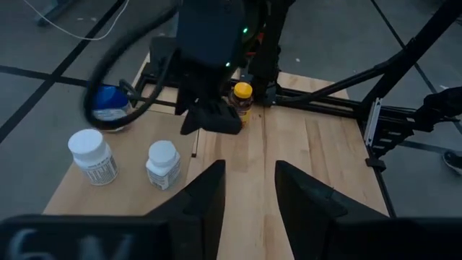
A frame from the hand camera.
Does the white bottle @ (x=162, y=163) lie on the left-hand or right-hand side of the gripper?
Left.
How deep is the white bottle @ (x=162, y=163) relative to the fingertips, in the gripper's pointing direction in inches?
8.1 inches.
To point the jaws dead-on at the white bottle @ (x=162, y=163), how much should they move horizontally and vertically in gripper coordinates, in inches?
4.4 inches left and 4.1 inches down.
